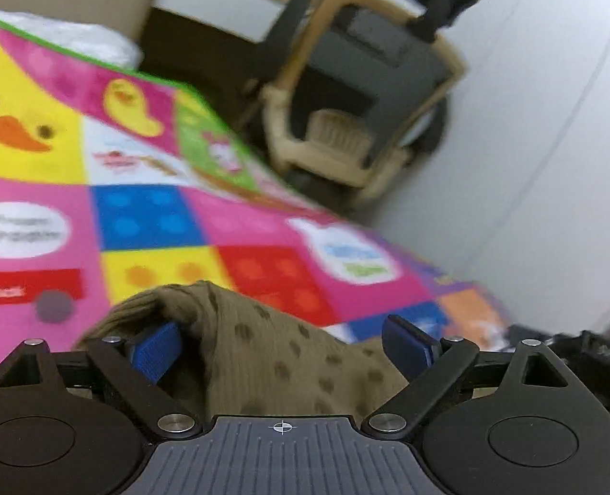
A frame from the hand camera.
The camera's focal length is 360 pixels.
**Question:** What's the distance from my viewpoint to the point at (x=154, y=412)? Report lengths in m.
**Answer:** 0.063 meters

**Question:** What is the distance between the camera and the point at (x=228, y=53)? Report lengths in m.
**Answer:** 1.197 meters

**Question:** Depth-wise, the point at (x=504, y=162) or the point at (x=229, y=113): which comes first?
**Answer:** the point at (x=504, y=162)

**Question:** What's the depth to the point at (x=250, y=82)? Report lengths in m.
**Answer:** 0.832 meters

